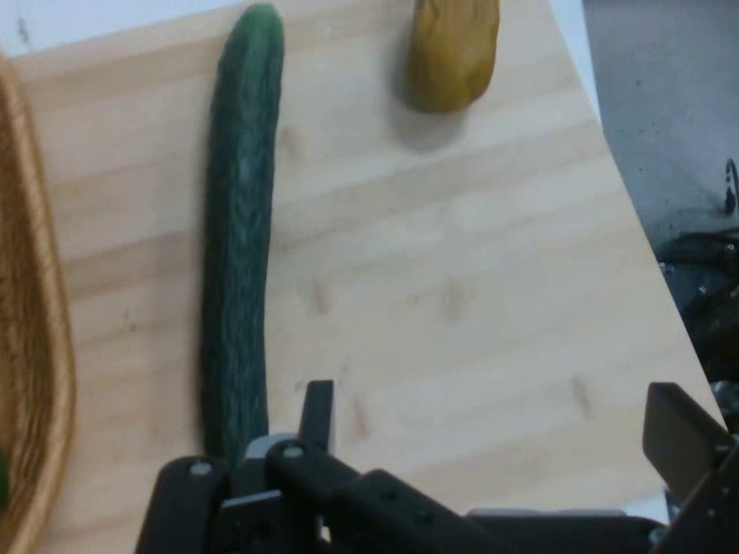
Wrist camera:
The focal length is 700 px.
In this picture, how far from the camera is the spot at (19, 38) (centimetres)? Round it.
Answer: The distance between the lens and the spot at (19, 38) is 44 centimetres.
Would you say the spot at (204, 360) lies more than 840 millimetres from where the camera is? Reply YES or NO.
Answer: NO.
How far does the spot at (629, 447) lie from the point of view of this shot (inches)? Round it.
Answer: From where the picture was taken, the spot at (629, 447) is about 15 inches away.
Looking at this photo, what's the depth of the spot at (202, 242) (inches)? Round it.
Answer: The spot at (202, 242) has a depth from the camera of 16 inches.
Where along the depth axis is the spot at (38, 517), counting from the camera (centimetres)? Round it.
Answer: From the lens, the spot at (38, 517) is about 34 centimetres away.
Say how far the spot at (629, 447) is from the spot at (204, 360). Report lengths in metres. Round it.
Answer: The direct distance between the spot at (629, 447) and the spot at (204, 360) works out to 0.24 metres.
